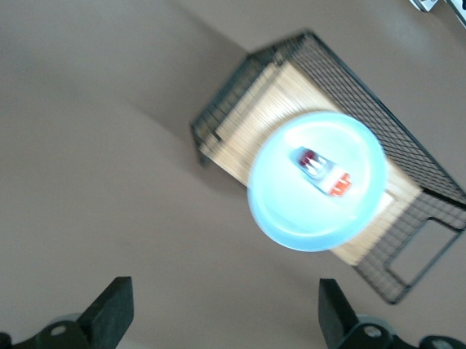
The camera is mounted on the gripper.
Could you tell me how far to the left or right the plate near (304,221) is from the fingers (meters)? Right: 0.091 meters.
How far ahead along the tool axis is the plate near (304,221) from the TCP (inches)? Roughly 10.7 inches.
